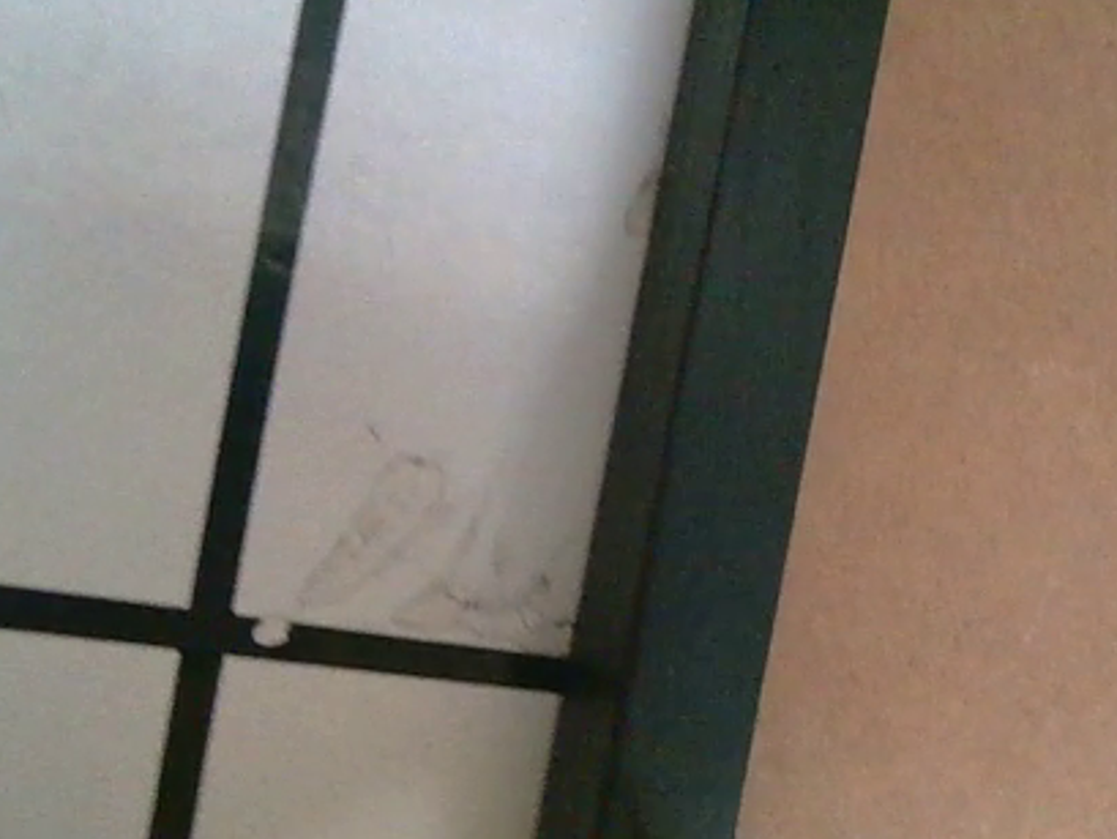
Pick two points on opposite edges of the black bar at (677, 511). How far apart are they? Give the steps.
Real size ≈ 1.8 cm
Edges: (605, 498), (787, 532)
Size in pixels = √((787 - 605)² + (532 - 498)²) = 185 px
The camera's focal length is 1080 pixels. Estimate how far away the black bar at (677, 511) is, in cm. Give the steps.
Depth = focal length × real size / size in pixels = 1080 × 1.8 / 185 = 10.5 cm
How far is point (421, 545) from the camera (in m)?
0.104
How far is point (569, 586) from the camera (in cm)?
11.0
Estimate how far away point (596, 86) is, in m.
0.110
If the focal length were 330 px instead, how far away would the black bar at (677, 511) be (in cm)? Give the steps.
Depth = focal length × real size / size in pixels = 330 × 1.8 / 185 = 3.2 cm
